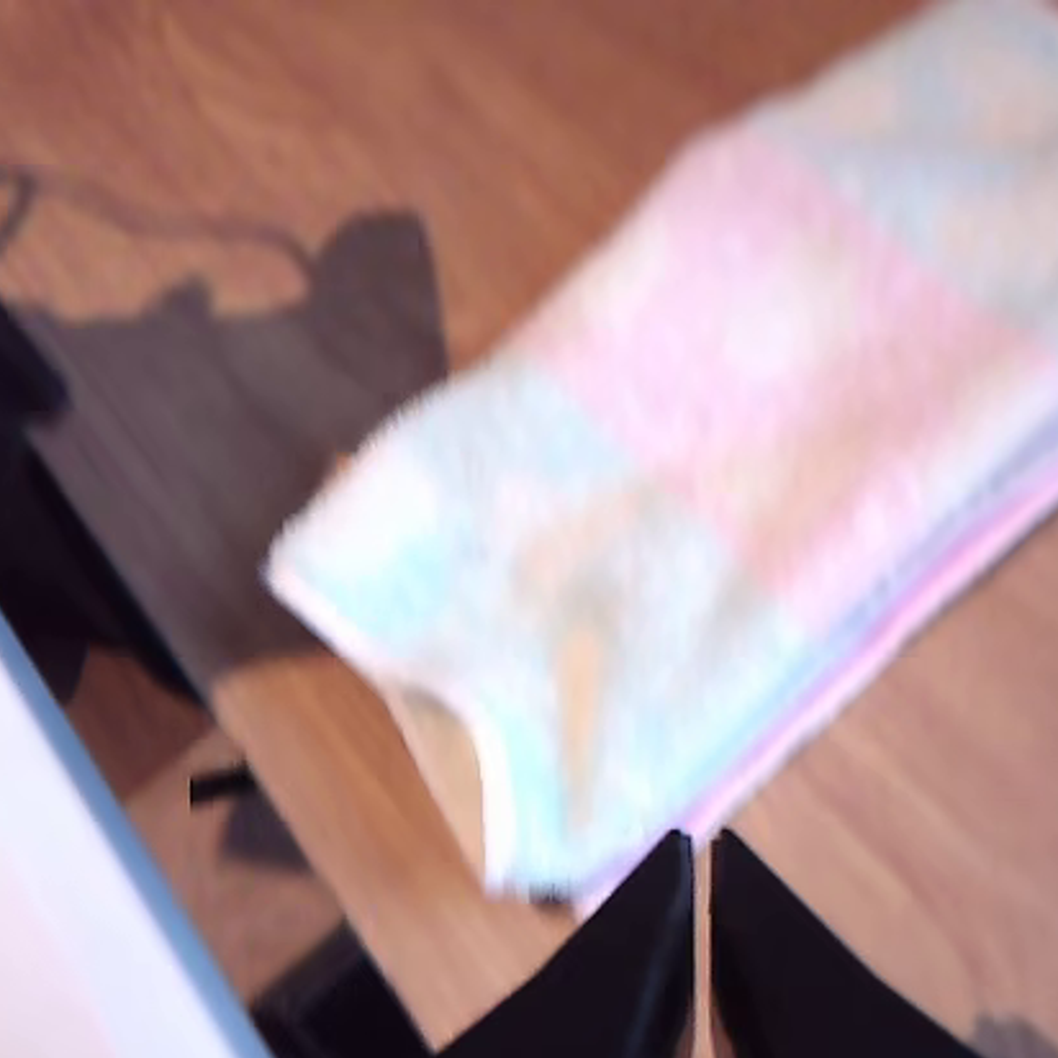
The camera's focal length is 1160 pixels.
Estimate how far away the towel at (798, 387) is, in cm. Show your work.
True size ~ 12.4 cm
Edge pixels: (637, 205), (970, 580)
Size in the image = sqrt((970 - 637)**2 + (580 - 205)**2) = 502 px
Depth = focal length * true size / size in the image = 1160 * 12.4 / 502 = 28.7 cm
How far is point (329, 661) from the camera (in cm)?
28.0
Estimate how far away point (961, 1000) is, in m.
0.221
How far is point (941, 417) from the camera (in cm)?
26.2
